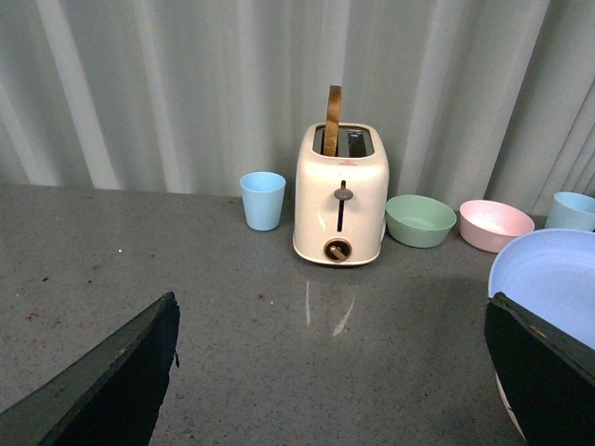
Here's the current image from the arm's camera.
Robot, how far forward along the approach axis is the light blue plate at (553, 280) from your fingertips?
0.225 meters from the fingertips.
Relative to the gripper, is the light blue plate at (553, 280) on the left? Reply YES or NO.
NO.
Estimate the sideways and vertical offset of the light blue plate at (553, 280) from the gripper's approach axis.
Move 0.257 meters to the right and 0.167 meters down.
